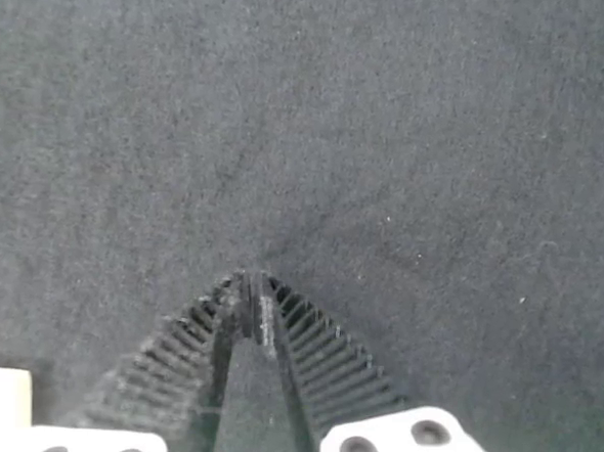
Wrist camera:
Measured from the camera, the point at (x=360, y=199) is 135 millimetres away.
Measured from the camera, the point at (x=46, y=183) is 126 millimetres away.
Measured from the camera, the point at (x=48, y=418) is 132 millimetres away.
Measured from the camera, the point at (x=181, y=380) is 90 millimetres away.
Measured from the camera, the point at (x=162, y=391) is 88 millimetres away.
Measured from the camera, the point at (x=538, y=180) is 140 millimetres away.
